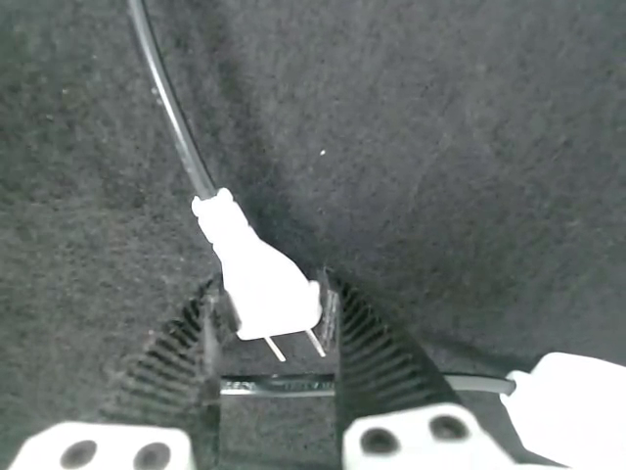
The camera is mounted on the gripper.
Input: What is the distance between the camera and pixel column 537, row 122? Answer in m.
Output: Roughly 0.12 m.
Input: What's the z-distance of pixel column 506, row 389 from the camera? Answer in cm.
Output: Pixel column 506, row 389 sits about 16 cm away.
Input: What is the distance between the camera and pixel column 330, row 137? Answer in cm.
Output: Roughly 12 cm.
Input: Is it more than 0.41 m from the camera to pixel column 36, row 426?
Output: no
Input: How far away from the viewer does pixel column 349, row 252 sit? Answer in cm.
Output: The camera is 14 cm from pixel column 349, row 252.
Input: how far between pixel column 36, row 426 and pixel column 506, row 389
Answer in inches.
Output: ~7 in
